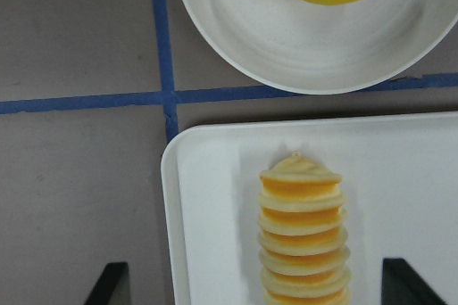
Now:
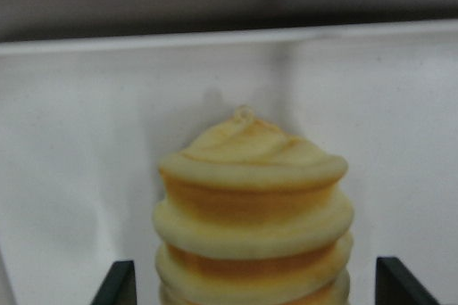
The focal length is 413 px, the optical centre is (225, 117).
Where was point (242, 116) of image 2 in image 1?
[295, 155]
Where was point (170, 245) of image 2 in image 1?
[264, 208]
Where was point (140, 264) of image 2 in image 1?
[246, 229]
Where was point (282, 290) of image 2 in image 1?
[313, 227]
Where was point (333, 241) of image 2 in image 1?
[336, 208]
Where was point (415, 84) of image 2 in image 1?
[376, 143]
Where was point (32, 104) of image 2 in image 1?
[206, 150]
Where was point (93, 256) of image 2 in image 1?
[224, 224]
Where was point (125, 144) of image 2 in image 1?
[243, 168]
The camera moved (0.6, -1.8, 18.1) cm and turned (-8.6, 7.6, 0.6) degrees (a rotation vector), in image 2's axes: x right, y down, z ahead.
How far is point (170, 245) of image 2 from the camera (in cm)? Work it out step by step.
In image 1: (264, 208)
Lens distortion: small
Without the rotation = (264, 208) rotated by (8.6, -7.6, -0.6) degrees = (209, 144)
Disparity in y = 144 - 245 = -101 px
Pixels from centre = 144 - 117 = 27 px
Depth = (focal length * move down - pixels from centre * move ahead) / disparity = (413 * (-1.8) - 27 * 18.1) / (-101) = (-743.4 - 488.7) / (-101) = -1232.1 / (-101) = 12.2 cm
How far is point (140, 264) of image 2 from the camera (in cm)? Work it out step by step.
In image 1: (246, 229)
Lens distortion: small
Without the rotation = (246, 229) rotated by (8.6, -7.6, -0.6) degrees = (192, 165)
Disparity in y = 165 - 264 = -99 px
Pixels from centre = 165 - 117 = 48 px
Depth = (focal length * move down - pixels from centre * move ahead) / disparity = (413 * (-1.8) - 48 * 18.1) / (-99) = (-743.4 - 868.8) / (-99) = -1612.2 / (-99) = 16.3 cm
